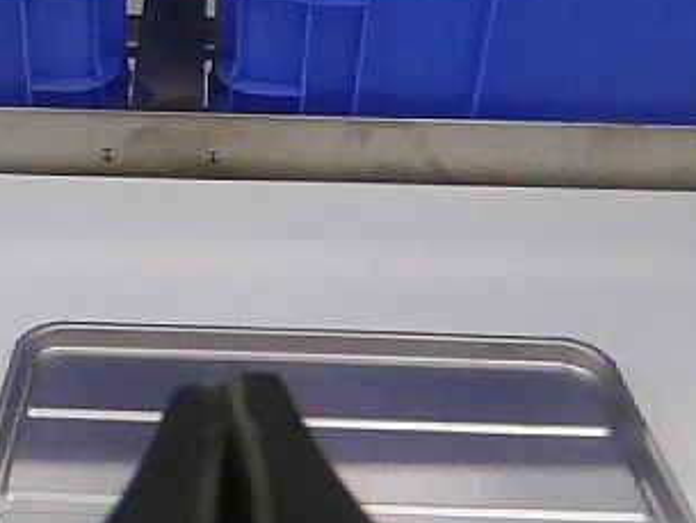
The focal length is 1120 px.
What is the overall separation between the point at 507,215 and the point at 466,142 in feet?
0.161

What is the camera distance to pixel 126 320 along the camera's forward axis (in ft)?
1.559

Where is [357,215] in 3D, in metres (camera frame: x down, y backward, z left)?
(-0.023, -0.576, -0.005)

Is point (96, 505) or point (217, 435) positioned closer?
point (217, 435)

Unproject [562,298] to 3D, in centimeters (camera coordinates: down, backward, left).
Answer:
(1.5, -52.4, -9.5)

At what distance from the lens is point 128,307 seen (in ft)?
1.594

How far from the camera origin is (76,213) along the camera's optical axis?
55.3 centimetres

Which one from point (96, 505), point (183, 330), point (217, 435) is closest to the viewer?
point (217, 435)

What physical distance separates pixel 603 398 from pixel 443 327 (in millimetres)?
73

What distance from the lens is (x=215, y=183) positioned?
0.593m

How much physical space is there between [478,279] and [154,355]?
0.530ft

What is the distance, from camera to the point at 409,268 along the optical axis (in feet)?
1.759

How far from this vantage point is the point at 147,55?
629mm

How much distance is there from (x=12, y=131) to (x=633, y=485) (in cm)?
35.1

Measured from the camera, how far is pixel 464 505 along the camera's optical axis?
0.397 meters

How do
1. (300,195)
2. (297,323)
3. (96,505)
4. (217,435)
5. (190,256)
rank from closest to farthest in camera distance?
1. (217,435)
2. (96,505)
3. (297,323)
4. (190,256)
5. (300,195)

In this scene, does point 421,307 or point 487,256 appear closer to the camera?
point 421,307

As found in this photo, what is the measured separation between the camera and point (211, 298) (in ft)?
1.632

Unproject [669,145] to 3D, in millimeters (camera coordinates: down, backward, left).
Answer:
(-63, -625, -170)

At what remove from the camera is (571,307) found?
1.703 ft

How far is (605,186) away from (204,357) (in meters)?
0.278

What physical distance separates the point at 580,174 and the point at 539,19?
0.305ft

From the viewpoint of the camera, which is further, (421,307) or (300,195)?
(300,195)
